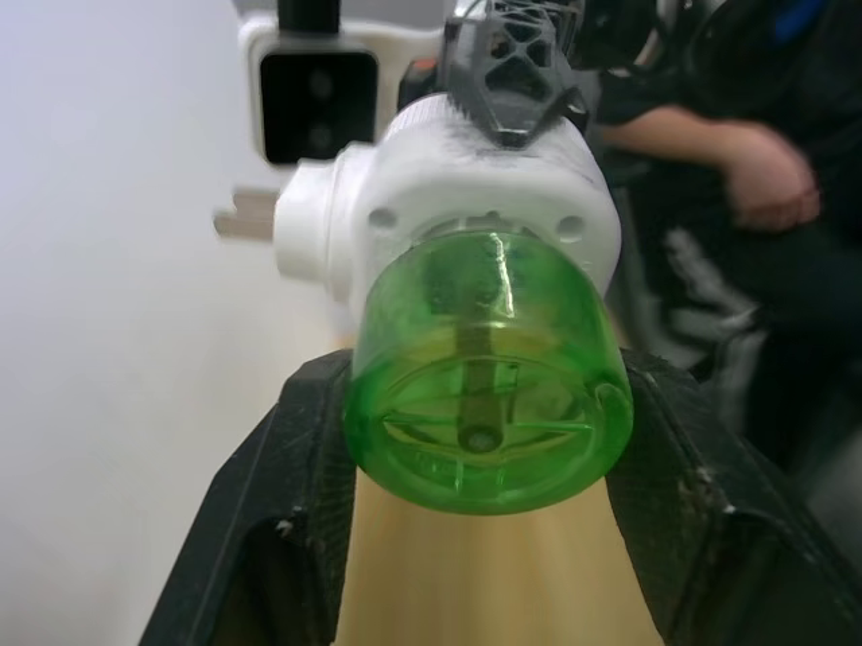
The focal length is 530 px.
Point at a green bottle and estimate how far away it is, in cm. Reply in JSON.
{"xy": [489, 397], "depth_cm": 7.2}
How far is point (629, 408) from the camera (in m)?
0.071
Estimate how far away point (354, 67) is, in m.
0.185
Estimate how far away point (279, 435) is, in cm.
6.8
